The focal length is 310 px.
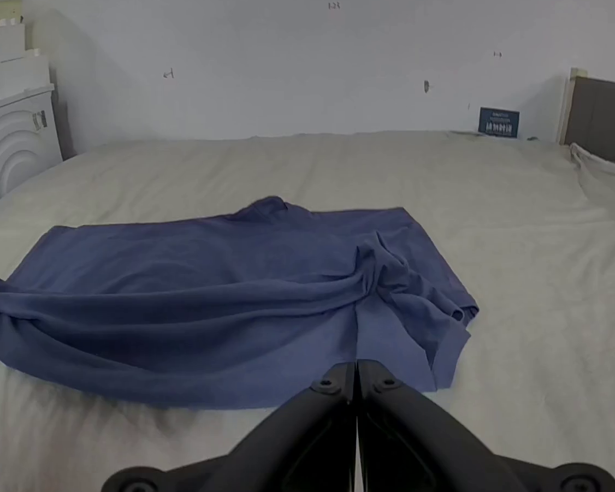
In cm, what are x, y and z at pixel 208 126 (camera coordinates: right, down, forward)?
(-39.8, -45.3, 112.3)

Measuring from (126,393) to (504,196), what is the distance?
62.5cm

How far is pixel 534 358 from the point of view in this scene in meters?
0.222

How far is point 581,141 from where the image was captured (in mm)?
740

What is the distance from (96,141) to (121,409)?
1417mm

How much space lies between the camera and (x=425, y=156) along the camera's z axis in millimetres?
712

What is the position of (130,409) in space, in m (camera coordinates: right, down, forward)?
(-0.156, 0.137, 0.219)

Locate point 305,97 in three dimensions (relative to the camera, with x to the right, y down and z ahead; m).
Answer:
(-0.023, -0.527, 1.031)

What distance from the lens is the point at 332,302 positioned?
11.72 inches

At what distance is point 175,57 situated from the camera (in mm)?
991

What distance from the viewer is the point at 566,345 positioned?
0.730ft

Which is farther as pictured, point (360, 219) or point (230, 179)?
point (230, 179)

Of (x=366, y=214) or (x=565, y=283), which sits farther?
(x=366, y=214)

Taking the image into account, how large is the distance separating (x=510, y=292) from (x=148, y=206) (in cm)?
59.7

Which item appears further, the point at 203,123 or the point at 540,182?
the point at 203,123

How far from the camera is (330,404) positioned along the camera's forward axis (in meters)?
0.079

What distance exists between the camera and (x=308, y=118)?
3.509ft

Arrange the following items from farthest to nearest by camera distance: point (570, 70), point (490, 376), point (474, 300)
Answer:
point (570, 70), point (474, 300), point (490, 376)

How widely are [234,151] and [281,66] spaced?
1.295ft

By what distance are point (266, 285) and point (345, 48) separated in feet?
3.141

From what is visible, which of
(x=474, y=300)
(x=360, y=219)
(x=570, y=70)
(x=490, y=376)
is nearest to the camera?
(x=490, y=376)

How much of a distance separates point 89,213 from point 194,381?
1.595 feet

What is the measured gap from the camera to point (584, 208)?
0.425 metres
